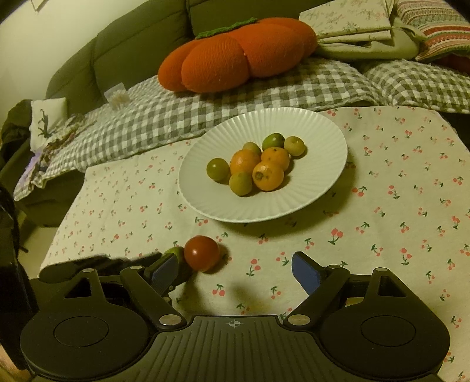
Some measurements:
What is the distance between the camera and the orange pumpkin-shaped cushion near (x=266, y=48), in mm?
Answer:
298
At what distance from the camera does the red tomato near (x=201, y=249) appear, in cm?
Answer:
20.8
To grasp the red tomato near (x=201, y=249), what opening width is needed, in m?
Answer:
0.036
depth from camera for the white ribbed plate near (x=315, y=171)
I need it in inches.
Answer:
9.0
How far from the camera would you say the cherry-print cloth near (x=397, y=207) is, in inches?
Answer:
7.4
